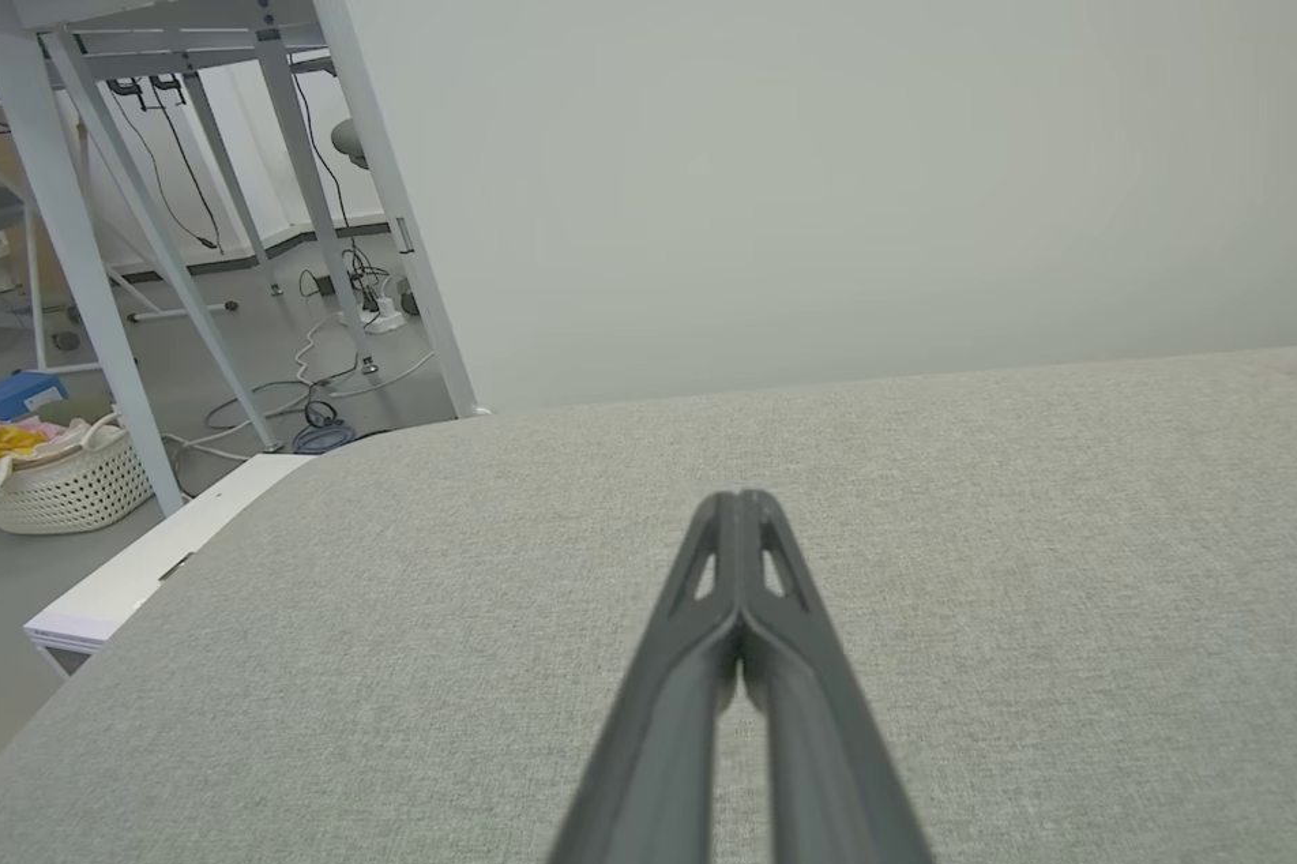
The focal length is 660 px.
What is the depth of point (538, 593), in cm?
30.5
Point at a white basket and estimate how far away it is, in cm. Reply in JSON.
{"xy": [74, 492], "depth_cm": 105.9}
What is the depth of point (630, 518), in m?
0.344
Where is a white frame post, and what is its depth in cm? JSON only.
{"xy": [7, 38], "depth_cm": 70.0}
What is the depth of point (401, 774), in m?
0.240
